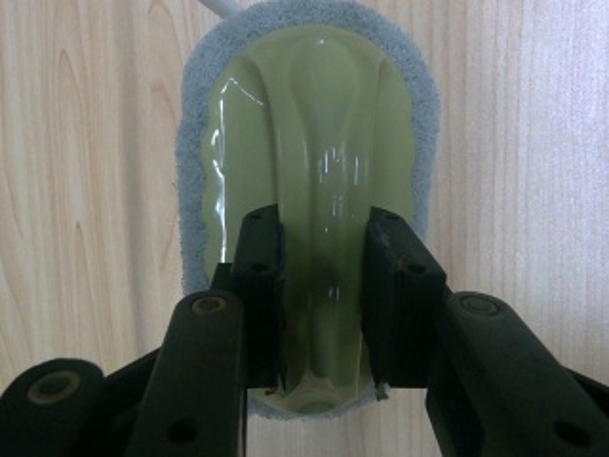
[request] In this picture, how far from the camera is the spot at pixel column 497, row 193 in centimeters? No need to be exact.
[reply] Roughly 18 cm.
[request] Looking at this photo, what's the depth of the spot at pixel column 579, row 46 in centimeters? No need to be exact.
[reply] That's 16 cm.
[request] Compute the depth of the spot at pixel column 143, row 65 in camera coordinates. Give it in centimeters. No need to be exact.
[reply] 21 cm, roughly.
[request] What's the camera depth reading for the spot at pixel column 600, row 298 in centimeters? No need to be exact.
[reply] Close to 17 cm.
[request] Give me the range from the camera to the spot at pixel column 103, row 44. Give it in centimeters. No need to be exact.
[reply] Its depth is about 22 cm.
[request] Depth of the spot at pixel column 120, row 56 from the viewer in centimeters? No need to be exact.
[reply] I'd estimate 22 cm.
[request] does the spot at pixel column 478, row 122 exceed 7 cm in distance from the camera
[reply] Yes.
